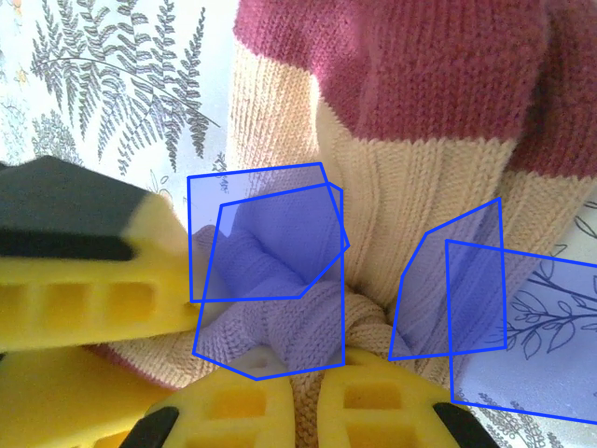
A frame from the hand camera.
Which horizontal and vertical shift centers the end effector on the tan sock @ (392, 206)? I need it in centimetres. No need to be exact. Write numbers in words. right by two centimetres; up by four centimetres
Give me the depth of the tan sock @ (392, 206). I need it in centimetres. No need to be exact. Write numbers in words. seven centimetres
